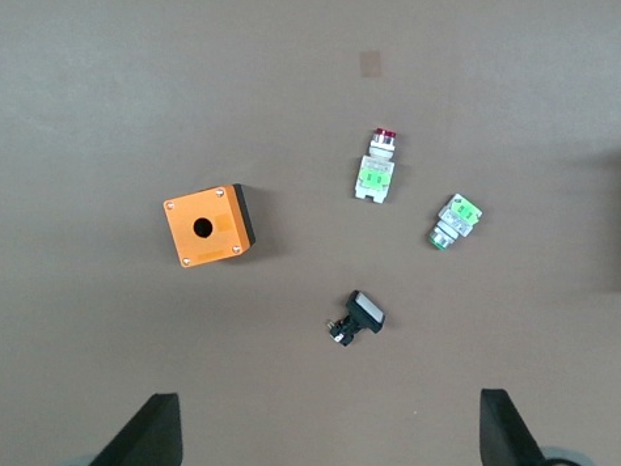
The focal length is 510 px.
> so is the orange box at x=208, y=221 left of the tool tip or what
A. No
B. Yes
B. Yes
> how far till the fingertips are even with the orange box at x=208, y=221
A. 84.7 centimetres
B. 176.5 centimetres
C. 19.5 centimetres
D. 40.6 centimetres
D. 40.6 centimetres
